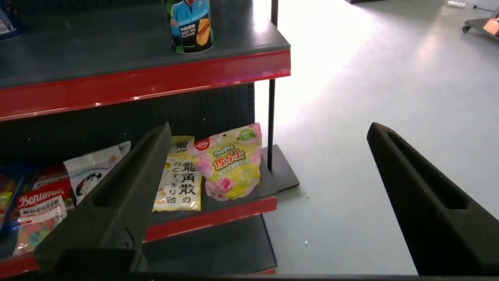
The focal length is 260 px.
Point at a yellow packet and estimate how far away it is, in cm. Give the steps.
Position in the image: (226, 153)
Edge pixels: (202, 174), (260, 156)
Size in the image = √((260 - 202)² + (174 - 156)²) = 61 px
True size ≈ 15.4 cm
Depth = focal length × true size / size in the image = 260 × 15.4 / 61 = 65.6 cm
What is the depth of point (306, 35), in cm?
290.1
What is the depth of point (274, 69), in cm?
40.5
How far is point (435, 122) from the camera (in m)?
1.87
